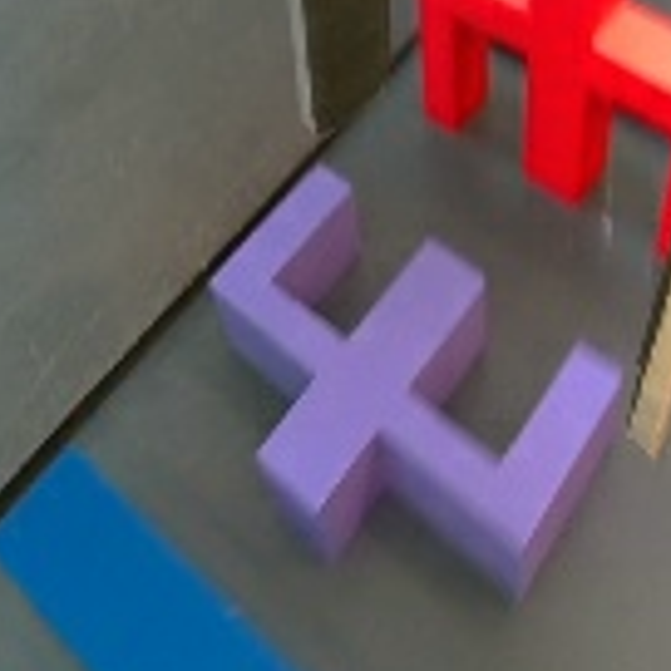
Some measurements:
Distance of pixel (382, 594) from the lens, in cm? approximately 28.0 cm
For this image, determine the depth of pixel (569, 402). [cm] approximately 27.2 cm
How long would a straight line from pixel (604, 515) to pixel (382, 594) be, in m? approximately 0.086 m
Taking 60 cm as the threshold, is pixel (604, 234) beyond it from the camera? no
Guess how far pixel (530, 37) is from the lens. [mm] approximately 331 mm
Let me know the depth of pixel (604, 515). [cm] approximately 28.0 cm
